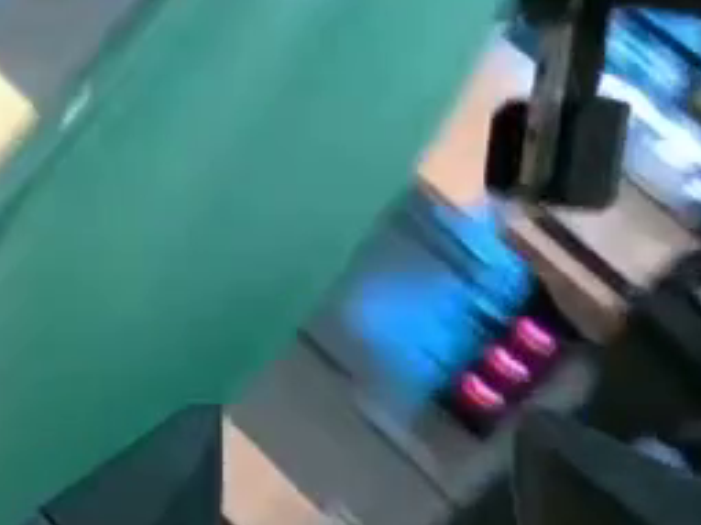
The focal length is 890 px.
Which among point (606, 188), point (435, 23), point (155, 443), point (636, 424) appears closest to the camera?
point (155, 443)

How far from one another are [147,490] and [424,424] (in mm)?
2541

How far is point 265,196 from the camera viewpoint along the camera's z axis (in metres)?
0.123

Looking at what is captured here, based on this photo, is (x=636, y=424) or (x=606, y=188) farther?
(x=636, y=424)

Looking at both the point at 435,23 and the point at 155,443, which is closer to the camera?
the point at 155,443

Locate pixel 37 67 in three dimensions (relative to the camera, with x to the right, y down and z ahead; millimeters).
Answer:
(-984, -610, 2735)

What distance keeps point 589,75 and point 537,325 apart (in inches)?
88.02

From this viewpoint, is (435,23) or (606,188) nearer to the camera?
(435,23)

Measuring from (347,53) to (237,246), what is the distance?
31 millimetres

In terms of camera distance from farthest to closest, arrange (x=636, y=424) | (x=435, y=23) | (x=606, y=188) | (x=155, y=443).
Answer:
(x=636, y=424), (x=606, y=188), (x=435, y=23), (x=155, y=443)

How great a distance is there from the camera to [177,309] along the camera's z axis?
121mm

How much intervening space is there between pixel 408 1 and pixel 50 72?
2.846 metres

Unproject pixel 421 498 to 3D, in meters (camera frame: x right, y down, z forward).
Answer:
(0.181, 0.617, 2.318)

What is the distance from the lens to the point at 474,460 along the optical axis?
2541 mm

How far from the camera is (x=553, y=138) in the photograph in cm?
28.1

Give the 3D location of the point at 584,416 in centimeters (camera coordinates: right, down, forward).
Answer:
(13.9, 9.3, 54.5)

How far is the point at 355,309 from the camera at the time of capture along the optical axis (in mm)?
2867

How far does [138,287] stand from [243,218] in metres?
0.017

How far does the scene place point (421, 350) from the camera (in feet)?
9.417

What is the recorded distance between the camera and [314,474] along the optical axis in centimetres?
215.6

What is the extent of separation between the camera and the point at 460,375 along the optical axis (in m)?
2.589

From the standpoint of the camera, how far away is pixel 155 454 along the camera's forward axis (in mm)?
85

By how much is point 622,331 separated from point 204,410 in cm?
46.7
